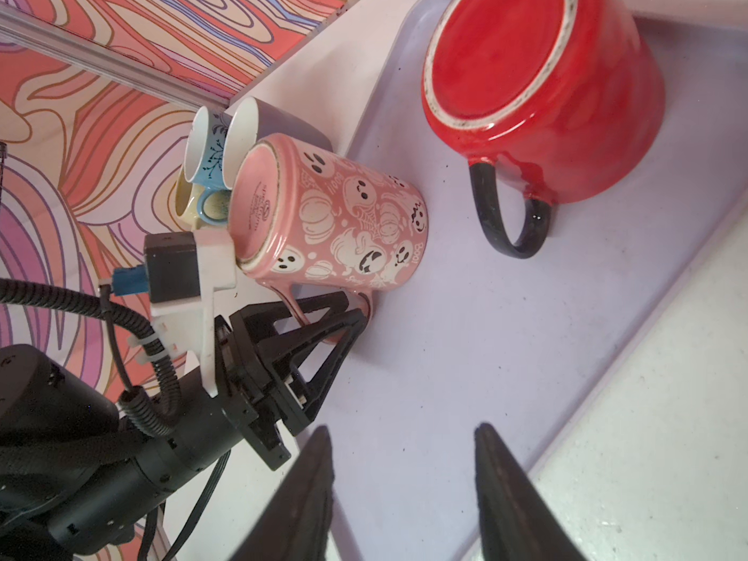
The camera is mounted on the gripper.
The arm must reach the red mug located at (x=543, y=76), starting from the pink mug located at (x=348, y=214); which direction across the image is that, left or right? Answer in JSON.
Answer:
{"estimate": "right"}
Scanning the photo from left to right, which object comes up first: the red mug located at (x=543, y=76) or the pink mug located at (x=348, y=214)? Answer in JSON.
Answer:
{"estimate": "the pink mug"}
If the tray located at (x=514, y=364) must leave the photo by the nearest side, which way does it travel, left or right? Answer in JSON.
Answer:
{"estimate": "right"}
